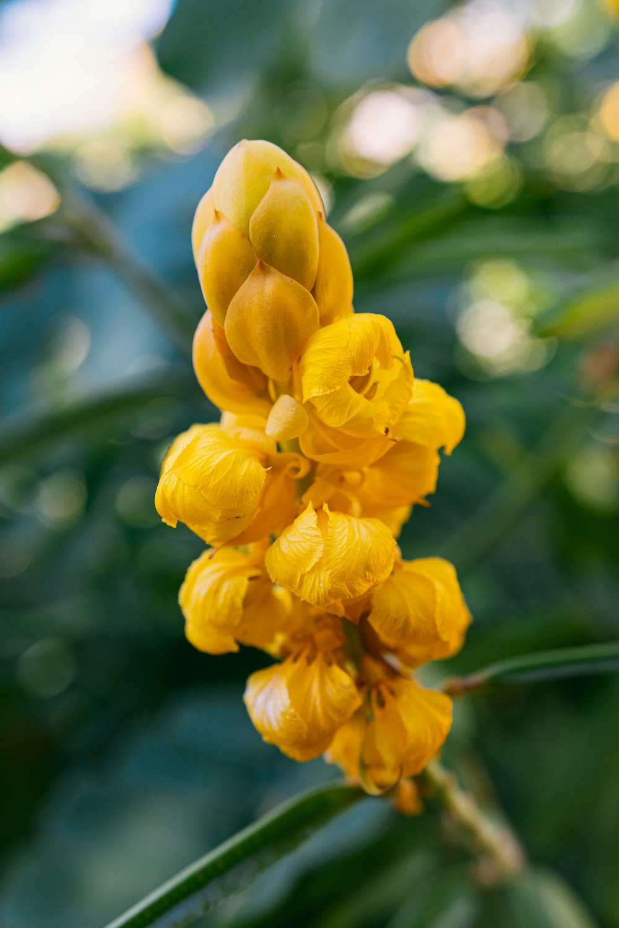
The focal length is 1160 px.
the flower bud located at (x=287, y=230) distance from the yellow petal located at (x=330, y=556) (millimetres):
58
true length of the flower bud located at (x=287, y=230) (millimetres):
21
the yellow petal located at (x=330, y=556) width, estimated (millimetres):
23
the yellow petal located at (x=330, y=556) z-depth (millimetres):
204
